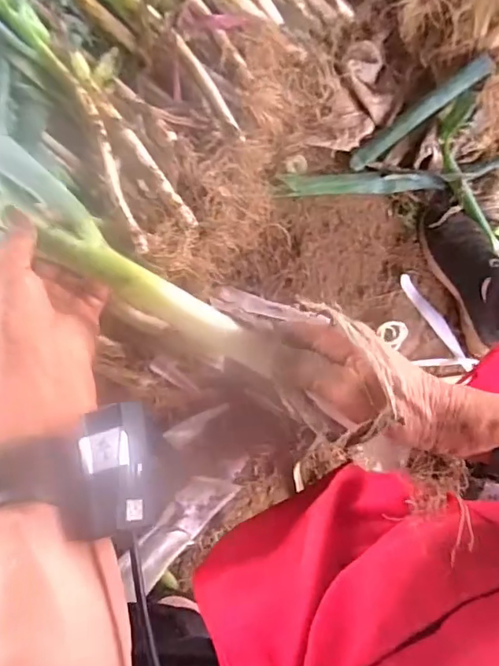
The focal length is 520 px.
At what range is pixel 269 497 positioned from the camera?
29.98 inches

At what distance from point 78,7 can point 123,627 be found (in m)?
0.846

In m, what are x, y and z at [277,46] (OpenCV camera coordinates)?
(0.045, -0.444, 0.821)

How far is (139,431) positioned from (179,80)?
660mm

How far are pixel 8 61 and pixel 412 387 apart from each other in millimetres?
721

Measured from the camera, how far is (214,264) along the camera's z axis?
808mm

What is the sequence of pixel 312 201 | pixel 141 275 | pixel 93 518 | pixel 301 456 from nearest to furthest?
pixel 93 518
pixel 141 275
pixel 301 456
pixel 312 201

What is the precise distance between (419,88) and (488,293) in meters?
0.365

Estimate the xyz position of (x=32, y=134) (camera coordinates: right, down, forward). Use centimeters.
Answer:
(-29.0, -26.5, 71.9)

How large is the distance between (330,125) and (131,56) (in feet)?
1.075

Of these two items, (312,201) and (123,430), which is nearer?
(123,430)

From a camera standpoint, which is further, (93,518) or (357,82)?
(357,82)

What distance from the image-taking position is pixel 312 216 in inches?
33.38

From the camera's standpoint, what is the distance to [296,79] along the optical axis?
827 millimetres

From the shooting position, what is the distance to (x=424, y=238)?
82.8cm

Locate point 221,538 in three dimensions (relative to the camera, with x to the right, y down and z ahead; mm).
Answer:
(-40, 298, 736)

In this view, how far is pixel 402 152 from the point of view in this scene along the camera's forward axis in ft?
2.765

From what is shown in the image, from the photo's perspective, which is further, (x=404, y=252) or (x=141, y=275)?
(x=404, y=252)

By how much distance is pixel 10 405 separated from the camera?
318mm

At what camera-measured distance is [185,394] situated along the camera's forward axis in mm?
742

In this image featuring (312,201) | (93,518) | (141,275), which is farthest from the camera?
(312,201)

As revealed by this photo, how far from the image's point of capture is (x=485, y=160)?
84.1cm

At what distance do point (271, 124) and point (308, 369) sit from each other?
0.601m
